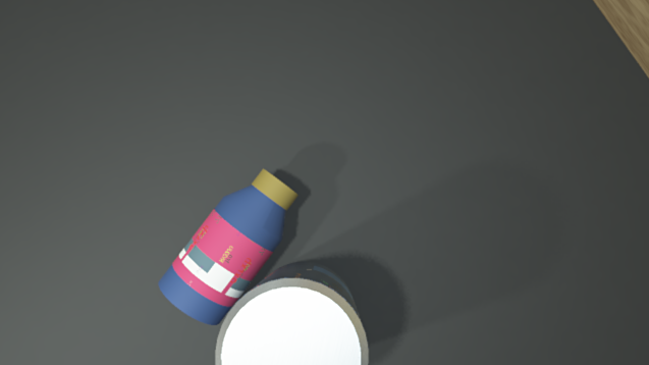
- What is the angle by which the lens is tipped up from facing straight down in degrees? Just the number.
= 6
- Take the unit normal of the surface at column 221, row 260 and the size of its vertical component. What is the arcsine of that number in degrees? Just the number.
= 81
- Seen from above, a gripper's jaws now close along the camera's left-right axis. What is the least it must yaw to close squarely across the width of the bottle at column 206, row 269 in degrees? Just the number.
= 41
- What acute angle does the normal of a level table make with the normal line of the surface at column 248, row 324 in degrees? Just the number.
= 0
